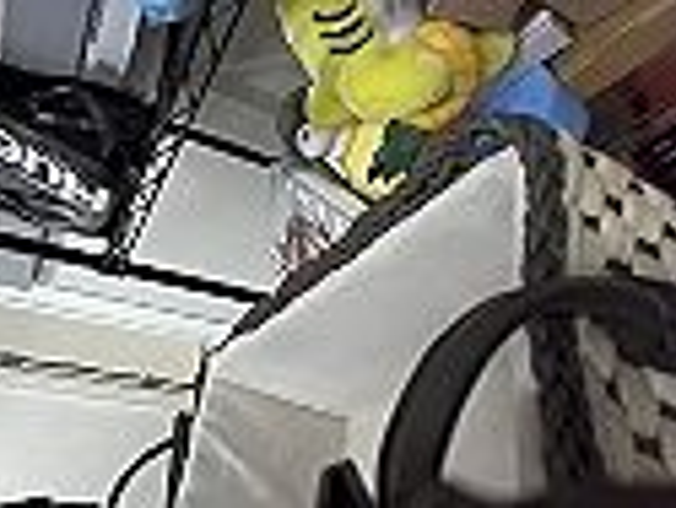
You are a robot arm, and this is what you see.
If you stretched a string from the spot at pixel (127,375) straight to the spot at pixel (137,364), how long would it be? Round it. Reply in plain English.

It comes to 0.1 m.

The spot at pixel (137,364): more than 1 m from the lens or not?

yes

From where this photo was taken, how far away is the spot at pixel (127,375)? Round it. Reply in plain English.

The camera is 2.9 m from the spot at pixel (127,375).

